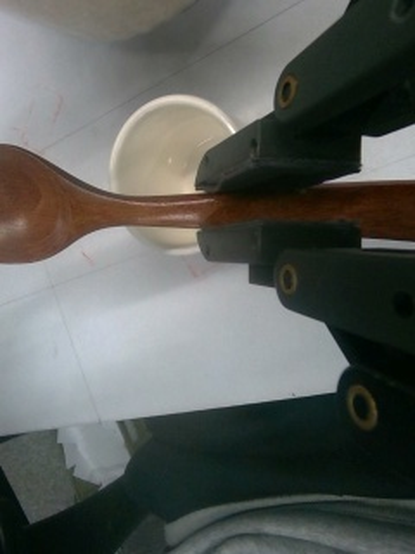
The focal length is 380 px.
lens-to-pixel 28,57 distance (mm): 243
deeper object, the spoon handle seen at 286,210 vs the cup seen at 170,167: cup
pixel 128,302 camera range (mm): 255
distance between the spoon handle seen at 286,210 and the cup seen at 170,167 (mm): 118
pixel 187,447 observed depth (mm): 364
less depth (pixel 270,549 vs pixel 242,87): pixel 242,87
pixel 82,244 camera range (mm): 259
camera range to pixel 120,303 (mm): 257
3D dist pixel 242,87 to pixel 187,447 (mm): 312
